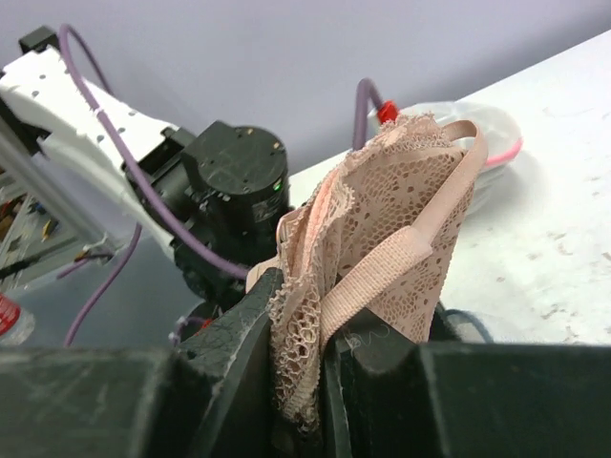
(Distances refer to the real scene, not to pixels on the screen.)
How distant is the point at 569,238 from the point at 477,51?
1.364ft

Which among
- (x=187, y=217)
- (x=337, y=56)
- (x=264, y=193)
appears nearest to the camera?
(x=264, y=193)

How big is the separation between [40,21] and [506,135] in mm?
623

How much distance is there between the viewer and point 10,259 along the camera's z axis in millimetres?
863

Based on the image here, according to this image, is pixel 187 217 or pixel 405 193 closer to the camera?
pixel 405 193

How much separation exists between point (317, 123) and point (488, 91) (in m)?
0.301

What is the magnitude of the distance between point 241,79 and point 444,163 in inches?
23.37

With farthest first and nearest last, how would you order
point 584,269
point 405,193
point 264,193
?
point 584,269 → point 264,193 → point 405,193

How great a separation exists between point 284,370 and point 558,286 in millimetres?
428

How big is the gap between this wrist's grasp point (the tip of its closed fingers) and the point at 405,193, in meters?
0.048

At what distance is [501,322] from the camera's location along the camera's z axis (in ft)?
1.379

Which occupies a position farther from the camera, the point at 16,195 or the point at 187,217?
the point at 16,195

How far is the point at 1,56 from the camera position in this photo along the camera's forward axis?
1.863 feet

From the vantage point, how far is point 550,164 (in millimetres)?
544

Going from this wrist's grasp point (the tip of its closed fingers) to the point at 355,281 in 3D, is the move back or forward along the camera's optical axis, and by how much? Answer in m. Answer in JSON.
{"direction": "back", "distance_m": 0.047}

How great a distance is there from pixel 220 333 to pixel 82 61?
64.0cm

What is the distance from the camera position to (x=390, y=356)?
73 mm

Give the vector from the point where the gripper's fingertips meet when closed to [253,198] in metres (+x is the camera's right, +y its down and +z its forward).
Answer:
(-0.030, -0.036, 0.102)

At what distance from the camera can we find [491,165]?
1.533 feet

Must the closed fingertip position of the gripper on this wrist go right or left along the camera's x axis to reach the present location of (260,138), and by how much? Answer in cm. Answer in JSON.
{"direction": "left", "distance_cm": 2.8}

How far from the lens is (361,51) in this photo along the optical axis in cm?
67.7

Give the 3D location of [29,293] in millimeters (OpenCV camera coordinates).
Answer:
(-506, 118, 757)

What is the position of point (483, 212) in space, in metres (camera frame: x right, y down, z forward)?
(0.229, -0.021, 0.528)

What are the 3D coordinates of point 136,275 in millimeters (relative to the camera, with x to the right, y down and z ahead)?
(-281, 77, 689)

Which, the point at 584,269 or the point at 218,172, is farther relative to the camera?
the point at 584,269

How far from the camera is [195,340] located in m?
0.084

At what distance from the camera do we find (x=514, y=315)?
1.380ft
